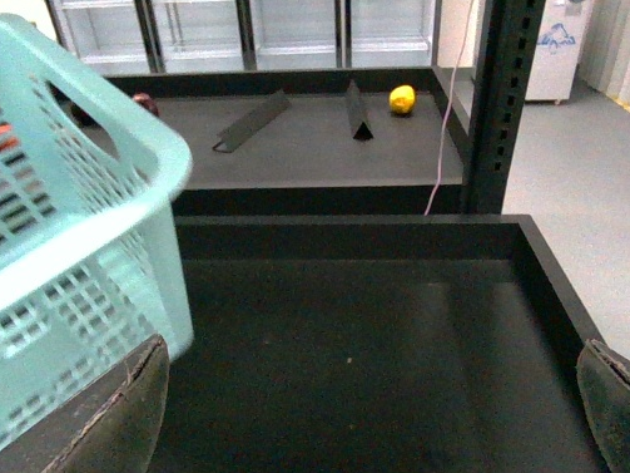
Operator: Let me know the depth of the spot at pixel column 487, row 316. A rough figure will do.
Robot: ~27 inches.
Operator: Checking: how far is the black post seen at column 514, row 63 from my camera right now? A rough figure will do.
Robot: ~26 inches.
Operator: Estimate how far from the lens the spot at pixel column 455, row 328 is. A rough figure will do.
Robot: ~26 inches.
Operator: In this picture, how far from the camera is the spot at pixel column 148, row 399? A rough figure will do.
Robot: ~3 inches.
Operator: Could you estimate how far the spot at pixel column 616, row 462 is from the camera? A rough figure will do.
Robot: ~3 inches.
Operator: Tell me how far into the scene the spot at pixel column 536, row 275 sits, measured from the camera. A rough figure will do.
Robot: ~27 inches.
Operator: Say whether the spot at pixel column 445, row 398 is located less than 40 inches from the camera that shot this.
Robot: Yes.
